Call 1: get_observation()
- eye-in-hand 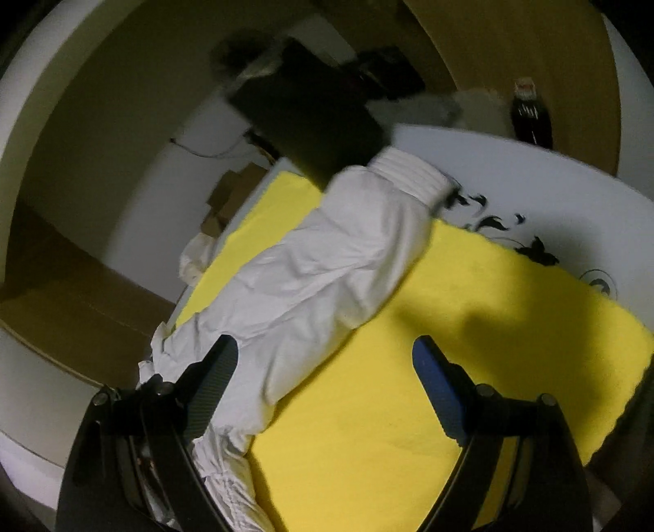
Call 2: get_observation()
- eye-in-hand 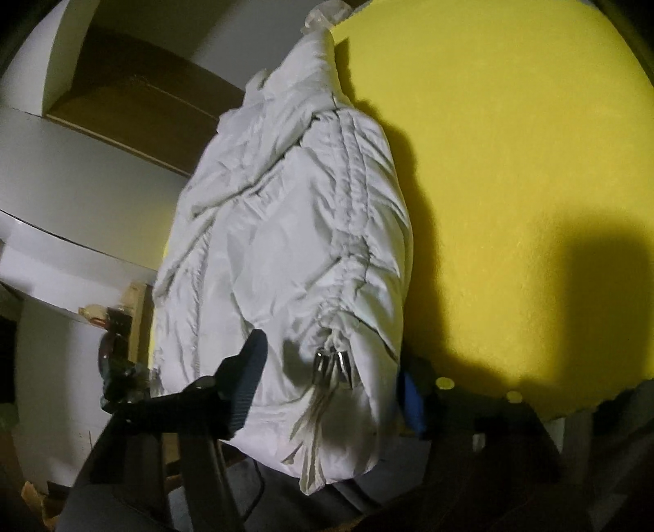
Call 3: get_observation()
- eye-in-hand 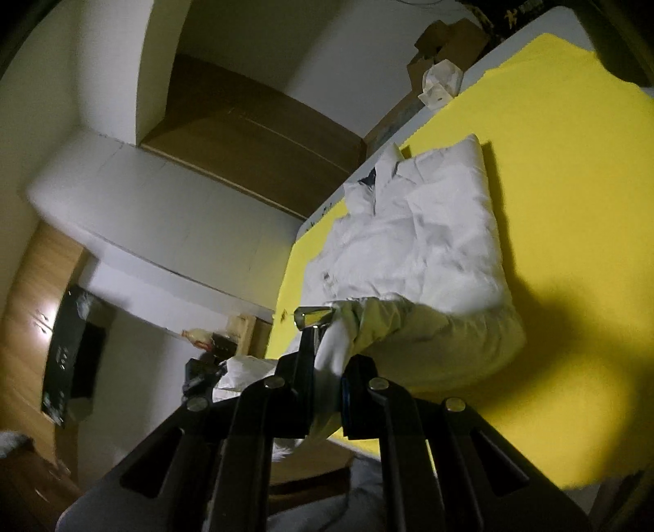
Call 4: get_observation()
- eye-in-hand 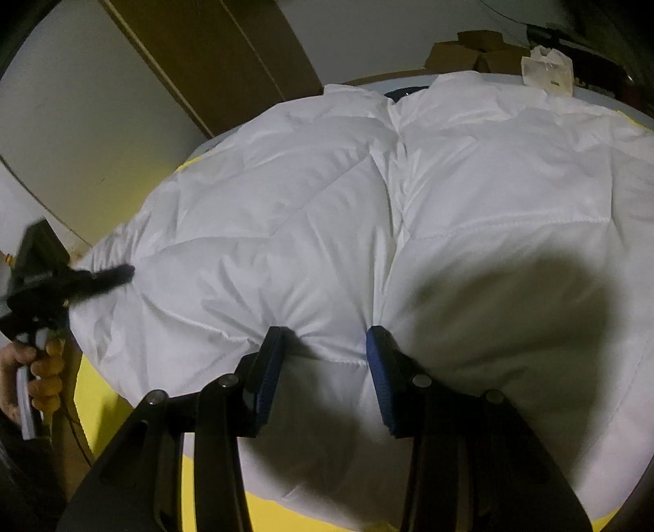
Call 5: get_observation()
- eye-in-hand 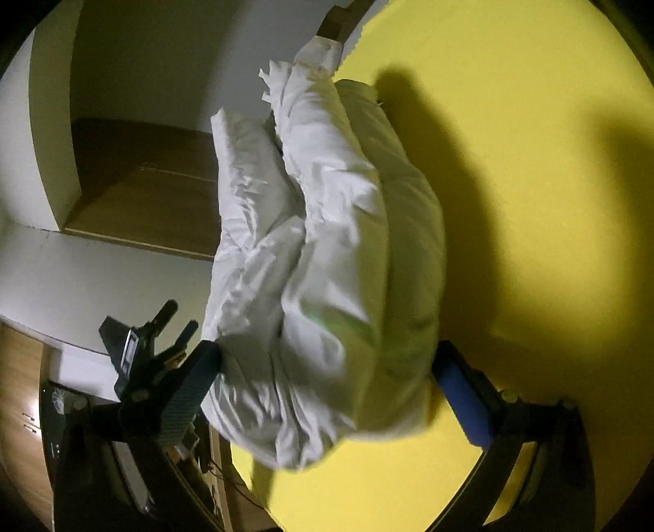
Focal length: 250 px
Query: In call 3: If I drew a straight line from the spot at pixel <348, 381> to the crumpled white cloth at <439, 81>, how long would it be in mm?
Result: 623 millimetres
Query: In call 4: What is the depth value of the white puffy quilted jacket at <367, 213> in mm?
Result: 133 millimetres
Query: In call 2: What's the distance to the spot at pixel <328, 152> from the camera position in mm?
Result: 151 millimetres
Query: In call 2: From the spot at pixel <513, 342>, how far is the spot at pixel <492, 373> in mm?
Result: 17 millimetres
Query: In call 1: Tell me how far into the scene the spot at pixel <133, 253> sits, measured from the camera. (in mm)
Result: 1505 millimetres
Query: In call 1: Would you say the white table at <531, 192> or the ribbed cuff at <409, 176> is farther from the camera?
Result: the ribbed cuff
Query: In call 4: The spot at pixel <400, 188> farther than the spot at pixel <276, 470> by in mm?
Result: 61 millimetres
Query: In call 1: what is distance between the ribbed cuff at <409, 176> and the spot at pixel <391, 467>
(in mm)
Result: 267 millimetres
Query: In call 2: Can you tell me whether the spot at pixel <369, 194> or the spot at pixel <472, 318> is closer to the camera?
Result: the spot at pixel <472, 318>
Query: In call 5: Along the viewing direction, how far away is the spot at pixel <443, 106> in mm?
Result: 170 millimetres
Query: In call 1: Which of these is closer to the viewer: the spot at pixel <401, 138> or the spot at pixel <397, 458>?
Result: the spot at pixel <397, 458>
